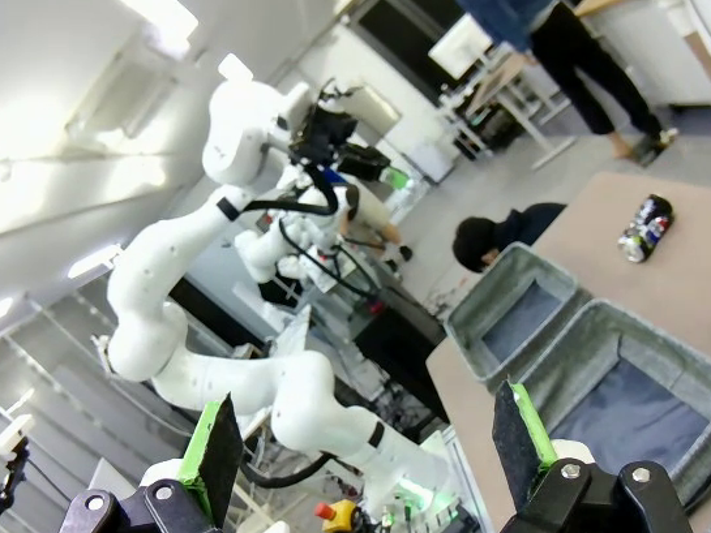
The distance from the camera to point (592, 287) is 0.75 meters.
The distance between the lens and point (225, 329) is 4.96 meters.
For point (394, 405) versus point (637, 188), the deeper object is point (394, 405).
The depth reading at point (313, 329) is 2.79 meters.
